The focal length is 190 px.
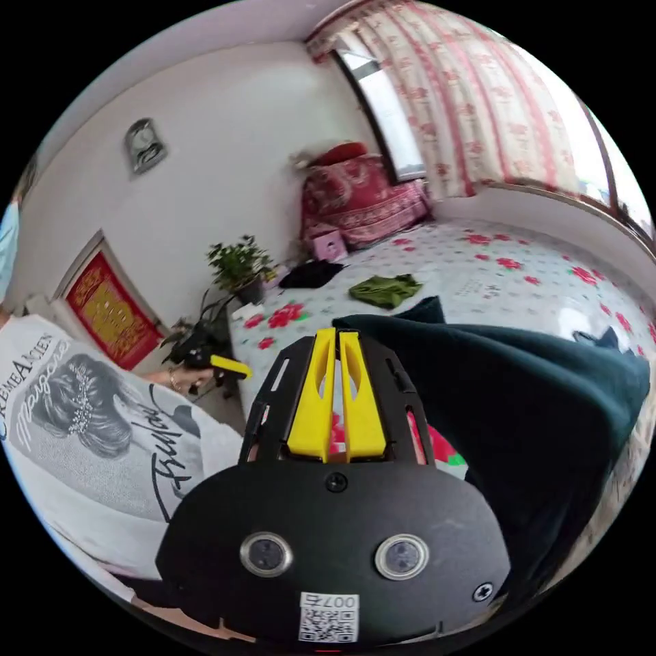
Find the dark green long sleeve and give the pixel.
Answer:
[519,403]

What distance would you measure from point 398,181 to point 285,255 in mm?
1117

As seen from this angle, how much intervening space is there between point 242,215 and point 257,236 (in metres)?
0.207

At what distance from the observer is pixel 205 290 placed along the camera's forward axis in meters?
1.324

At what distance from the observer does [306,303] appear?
0.956 meters

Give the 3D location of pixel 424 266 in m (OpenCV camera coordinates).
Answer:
(0.500, -0.358, 0.893)

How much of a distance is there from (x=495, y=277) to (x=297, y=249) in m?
1.458

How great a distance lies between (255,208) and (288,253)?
468mm

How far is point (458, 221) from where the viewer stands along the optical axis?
1.237 metres

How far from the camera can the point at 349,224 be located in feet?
3.953

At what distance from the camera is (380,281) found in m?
0.855

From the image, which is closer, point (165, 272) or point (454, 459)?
point (454, 459)

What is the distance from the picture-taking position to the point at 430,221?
1421 millimetres

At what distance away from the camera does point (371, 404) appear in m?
0.072

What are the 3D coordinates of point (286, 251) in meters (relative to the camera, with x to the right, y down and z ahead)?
(-0.360, -0.712, 1.539)

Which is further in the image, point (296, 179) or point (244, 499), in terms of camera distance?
point (296, 179)

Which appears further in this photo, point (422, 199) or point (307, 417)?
point (422, 199)

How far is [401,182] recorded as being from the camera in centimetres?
118.9
